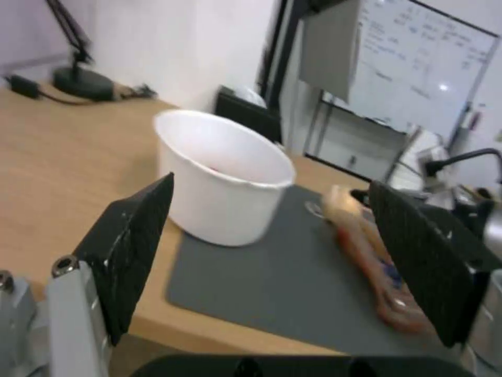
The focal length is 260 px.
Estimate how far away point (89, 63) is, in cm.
65.1
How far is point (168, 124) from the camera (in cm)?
42.9
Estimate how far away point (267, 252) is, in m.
0.414
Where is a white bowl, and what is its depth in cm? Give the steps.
Position in the image: (241, 189)
Opposite edges: (158, 150), (275, 209)
Apparent size = √((275 - 158)² + (209 - 150)²) = 131 px
Actual size ≈ 18.5 cm
Depth = focal length · actual size / apparent size = 260 · 18.5 / 131 = 36.7 cm
